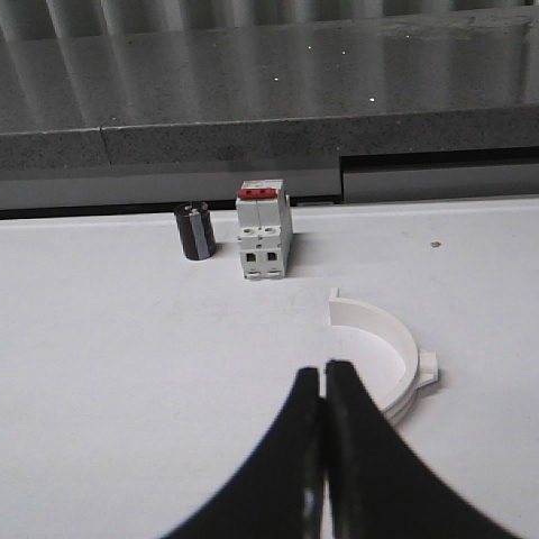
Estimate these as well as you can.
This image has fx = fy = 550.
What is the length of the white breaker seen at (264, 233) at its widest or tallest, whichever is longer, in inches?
3.3 inches
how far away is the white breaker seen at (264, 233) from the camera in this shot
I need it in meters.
0.450 meters
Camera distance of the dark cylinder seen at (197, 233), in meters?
0.491 meters
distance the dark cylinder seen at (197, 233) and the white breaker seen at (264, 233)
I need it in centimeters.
7.6 centimeters
